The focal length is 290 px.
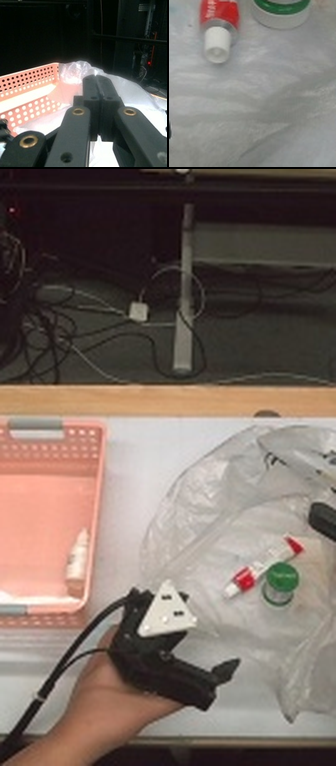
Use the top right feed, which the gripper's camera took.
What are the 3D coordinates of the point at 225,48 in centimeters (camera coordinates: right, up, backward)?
(-1.4, 1.9, -16.8)

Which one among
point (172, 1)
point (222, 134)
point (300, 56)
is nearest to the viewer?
point (222, 134)

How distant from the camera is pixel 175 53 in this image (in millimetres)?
183

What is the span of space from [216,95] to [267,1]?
6.8 centimetres

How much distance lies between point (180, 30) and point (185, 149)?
0.082 metres

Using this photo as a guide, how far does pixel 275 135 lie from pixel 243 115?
21 mm

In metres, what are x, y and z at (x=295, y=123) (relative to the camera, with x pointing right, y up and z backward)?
(0.023, -0.021, -0.152)

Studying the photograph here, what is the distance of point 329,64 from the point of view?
176 mm

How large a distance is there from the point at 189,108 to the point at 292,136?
5.6cm

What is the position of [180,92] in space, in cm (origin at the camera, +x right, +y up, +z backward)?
(-3.8, -0.5, -16.6)

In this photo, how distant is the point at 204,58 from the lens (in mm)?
181

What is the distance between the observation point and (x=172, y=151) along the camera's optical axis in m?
0.146

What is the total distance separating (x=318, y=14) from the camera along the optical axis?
0.203 metres

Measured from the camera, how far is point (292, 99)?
16.2 centimetres

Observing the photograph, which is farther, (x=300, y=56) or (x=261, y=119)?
(x=300, y=56)

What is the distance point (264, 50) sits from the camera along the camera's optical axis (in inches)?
7.22

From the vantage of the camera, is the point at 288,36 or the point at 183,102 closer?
the point at 183,102

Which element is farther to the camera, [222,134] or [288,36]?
[288,36]

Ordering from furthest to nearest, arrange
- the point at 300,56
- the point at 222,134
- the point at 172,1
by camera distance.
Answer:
the point at 172,1
the point at 300,56
the point at 222,134

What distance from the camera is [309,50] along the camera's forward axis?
183 mm

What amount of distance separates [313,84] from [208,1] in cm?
8.2

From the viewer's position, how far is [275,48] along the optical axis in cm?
18.4

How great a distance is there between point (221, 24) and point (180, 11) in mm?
43
